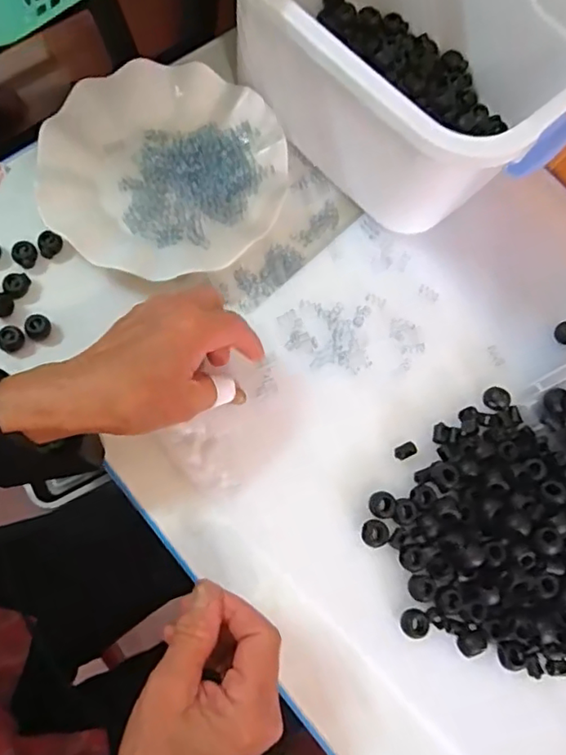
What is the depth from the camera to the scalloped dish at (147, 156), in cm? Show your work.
Edges: (36, 170), (289, 170)
Real size parallel to the image plane ≈ 19.5 cm
Size in the image = 289 - 36 = 253 px
Focal length ≈ 570 px
Depth = focal length * real size / size in the image = 570 * 19.5 / 253 = 43.9 cm
